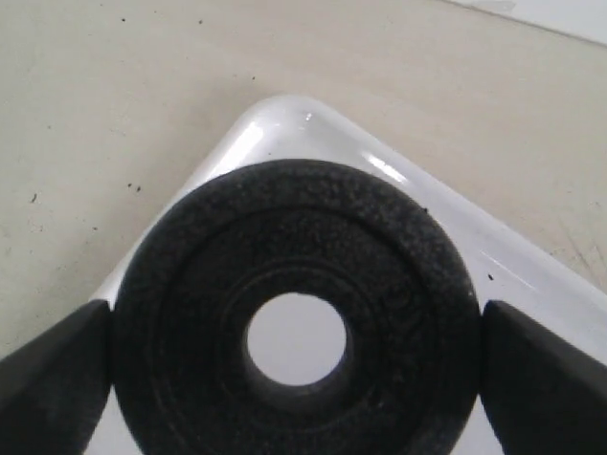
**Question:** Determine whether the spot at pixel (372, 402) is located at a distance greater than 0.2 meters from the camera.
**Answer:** no

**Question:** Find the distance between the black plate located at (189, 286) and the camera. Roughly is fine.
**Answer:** Depth: 0.10 meters.

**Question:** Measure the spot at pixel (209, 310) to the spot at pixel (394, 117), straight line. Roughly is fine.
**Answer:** approx 0.18 meters

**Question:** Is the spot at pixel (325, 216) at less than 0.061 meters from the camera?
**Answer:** no

